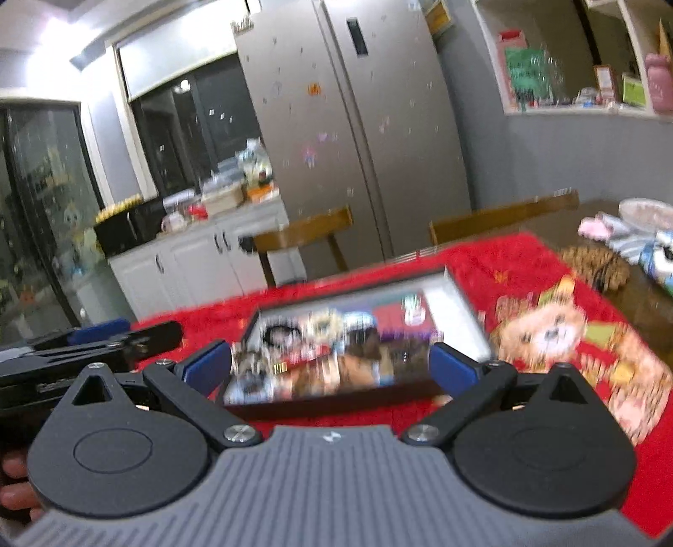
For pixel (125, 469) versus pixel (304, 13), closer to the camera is pixel (125, 469).
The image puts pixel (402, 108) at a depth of 131 centimetres.
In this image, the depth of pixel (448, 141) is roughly 138 centimetres.
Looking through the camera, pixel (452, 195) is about 148 centimetres away.
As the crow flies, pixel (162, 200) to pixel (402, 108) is 176 centimetres.
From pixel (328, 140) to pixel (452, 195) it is 67 centimetres.
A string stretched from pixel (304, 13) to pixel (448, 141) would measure 94 centimetres.
